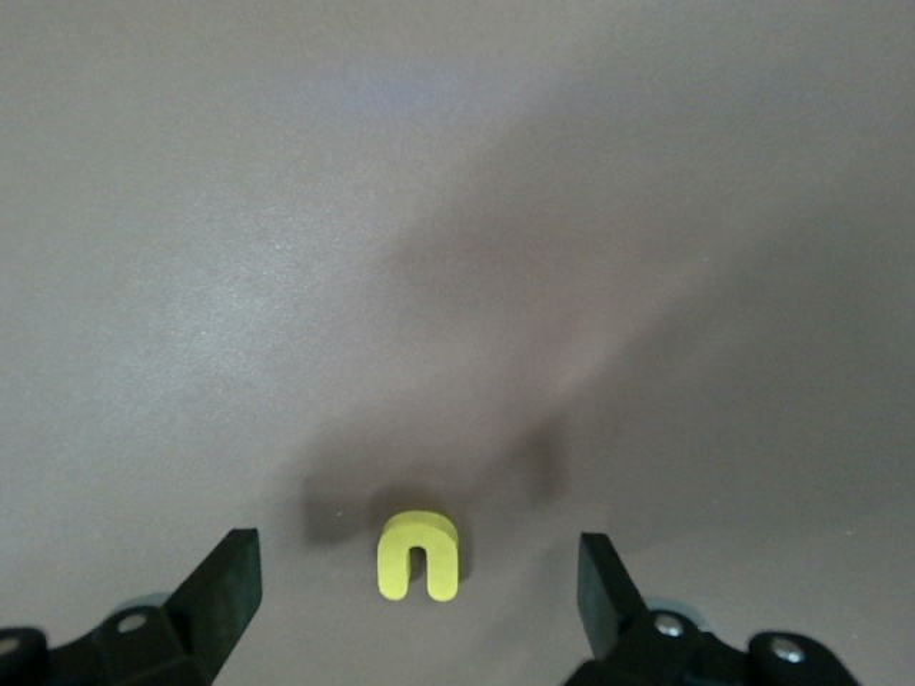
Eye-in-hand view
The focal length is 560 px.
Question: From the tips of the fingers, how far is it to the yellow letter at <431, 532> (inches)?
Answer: Looks like 0.4 in.

